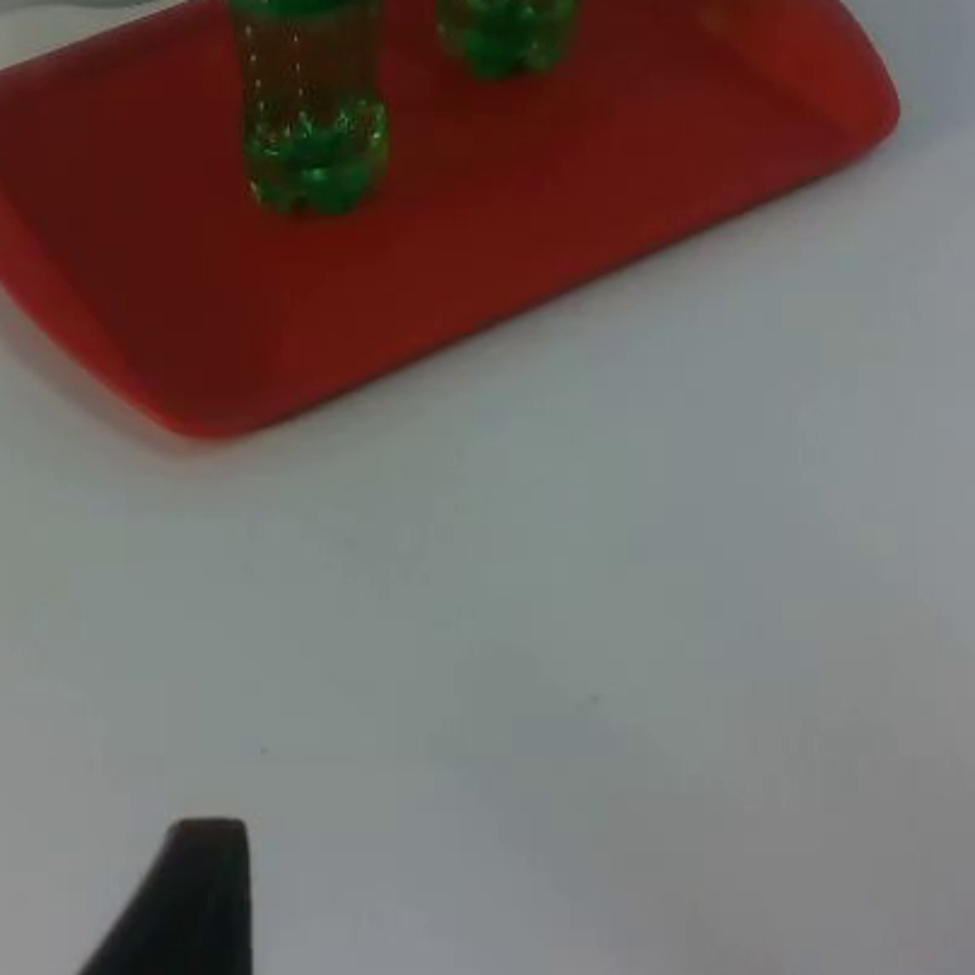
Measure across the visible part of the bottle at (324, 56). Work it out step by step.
Actual size ~ 5.1 cm
Edges: (243, 60), (375, 55)
Size in pixels = sqrt((375 - 243)**2 + (60 - 55)**2) = 132 px
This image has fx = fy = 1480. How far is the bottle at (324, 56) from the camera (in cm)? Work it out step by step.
Distance from the camera = focal length * actual size / size in pixels = 1480 * 5.1 / 132 = 57.2 cm
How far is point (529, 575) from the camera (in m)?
0.496
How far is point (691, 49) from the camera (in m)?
0.677
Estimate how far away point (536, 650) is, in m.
0.475
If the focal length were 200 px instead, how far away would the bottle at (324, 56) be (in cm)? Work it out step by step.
Distance from the camera = focal length * actual size / size in pixels = 200 * 5.1 / 132 = 7.7 cm
